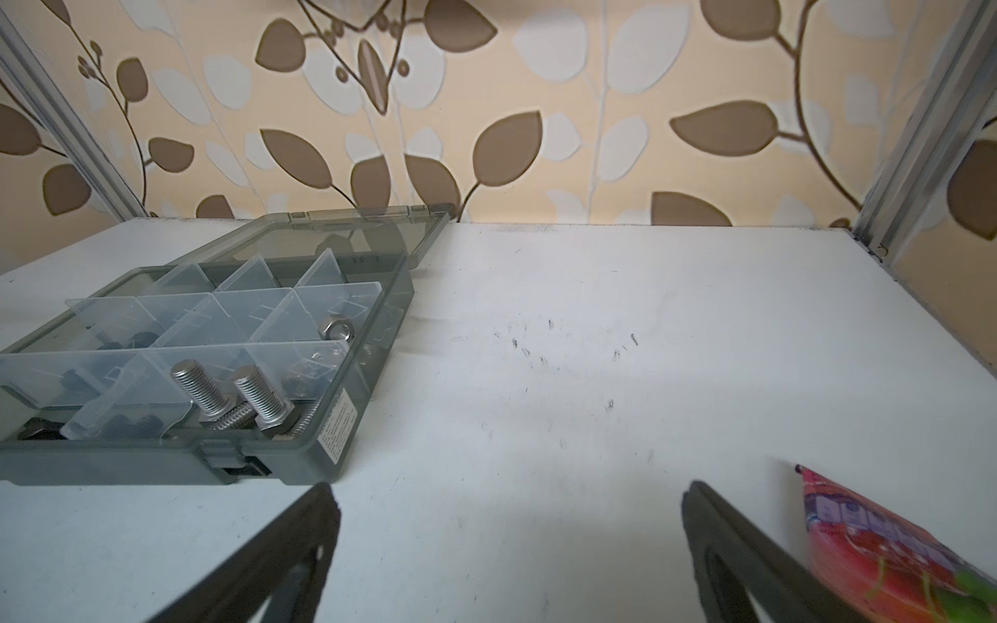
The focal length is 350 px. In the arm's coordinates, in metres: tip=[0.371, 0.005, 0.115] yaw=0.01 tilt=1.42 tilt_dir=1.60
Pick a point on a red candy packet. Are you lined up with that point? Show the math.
Red candy packet: pixel (884, 544)
Going straight down, the gripper lands: below the picture
Offset right in the picture ≈ 0.136 m
Offset up in the picture ≈ 0.012 m
Picture right, in the arm's axes = (cos(yaw), sin(yaw)) = (cos(0.01), sin(0.01)) = (1.000, 0.010)
Picture up, in the arm's axes = (-sin(yaw), cos(yaw)) = (-0.010, 1.000)
Move = offset right × picture right + offset up × picture up = 0.136 × (1.000, 0.010) + 0.012 × (-0.010, 1.000) = (0.136, 0.013) m
New position = tip + move = (0.371, 0.005) + (0.136, 0.013) = (0.507, 0.018) m
Distance to move = √(0.136² + 0.013²) = 0.137 m
Lined up (within 0.02 m)? 0.137 ≥ 0.02, so no
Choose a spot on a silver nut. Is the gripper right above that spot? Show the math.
Silver nut: pixel (338, 326)
Going straight down, the gripper lands: below the picture
Offset right in the picture ≈ -0.146 m
Offset up in the picture ≈ 0.175 m
Picture right, in the arm's axes = (cos(yaw), sin(yaw)) = (cos(0.01), sin(0.01)) = (1.000, 0.010)
Picture up, in the arm's axes = (-sin(yaw), cos(yaw)) = (-0.010, 1.000)
Move = offset right × picture right + offset up × picture up = -0.146 × (1.000, 0.010) + 0.175 × (-0.010, 1.000) = (-0.148, 0.174) m
New position = tip + move = (0.371, 0.005) + (-0.148, 0.174) = (0.223, 0.179) m
Distance to move = √((-0.148)² + 0.174²) = 0.228 m
Lined up (within 0.02 m)? 0.228 ≥ 0.02, so no
